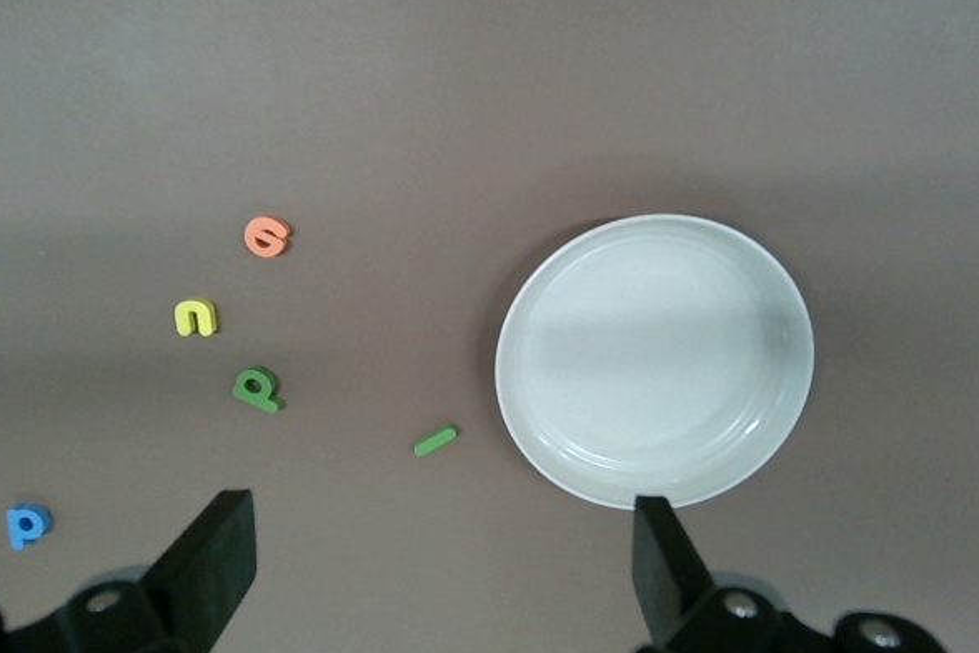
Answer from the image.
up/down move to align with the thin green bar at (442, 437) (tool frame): down: 0.082 m
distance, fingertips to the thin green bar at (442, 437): 0.278 m
